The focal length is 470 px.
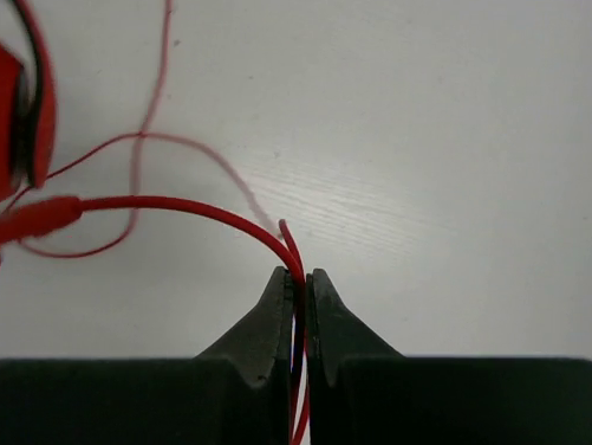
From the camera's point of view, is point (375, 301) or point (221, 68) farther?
point (375, 301)

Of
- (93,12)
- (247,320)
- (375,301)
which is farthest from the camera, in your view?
(375,301)

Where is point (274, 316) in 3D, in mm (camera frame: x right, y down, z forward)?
(-4, 20, 100)

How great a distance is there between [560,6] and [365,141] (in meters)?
0.263

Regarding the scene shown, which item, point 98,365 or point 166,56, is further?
point 166,56

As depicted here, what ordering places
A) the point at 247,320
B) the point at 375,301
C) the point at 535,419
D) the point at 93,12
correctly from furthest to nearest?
the point at 375,301, the point at 93,12, the point at 247,320, the point at 535,419

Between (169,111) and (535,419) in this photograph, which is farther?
(169,111)

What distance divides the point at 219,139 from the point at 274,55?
0.300 ft

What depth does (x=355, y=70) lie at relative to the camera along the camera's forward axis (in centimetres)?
43.1

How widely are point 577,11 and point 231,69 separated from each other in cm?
37.6

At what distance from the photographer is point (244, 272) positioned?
0.429 meters

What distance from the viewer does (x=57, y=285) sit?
0.400m

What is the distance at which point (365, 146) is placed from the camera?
0.440 m

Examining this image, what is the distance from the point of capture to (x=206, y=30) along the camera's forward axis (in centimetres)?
40.2

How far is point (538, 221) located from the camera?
488 millimetres

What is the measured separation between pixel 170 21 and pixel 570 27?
41.0 centimetres

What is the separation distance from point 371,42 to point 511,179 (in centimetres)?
20.2

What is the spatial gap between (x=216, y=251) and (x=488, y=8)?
1.182 ft

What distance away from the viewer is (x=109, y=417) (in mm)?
32

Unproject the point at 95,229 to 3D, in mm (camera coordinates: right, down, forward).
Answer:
(-172, 6, 401)

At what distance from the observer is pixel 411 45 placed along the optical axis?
0.440 meters

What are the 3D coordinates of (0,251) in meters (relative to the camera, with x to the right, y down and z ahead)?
(-0.245, 0.024, 0.389)

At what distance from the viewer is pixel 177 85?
1.319ft
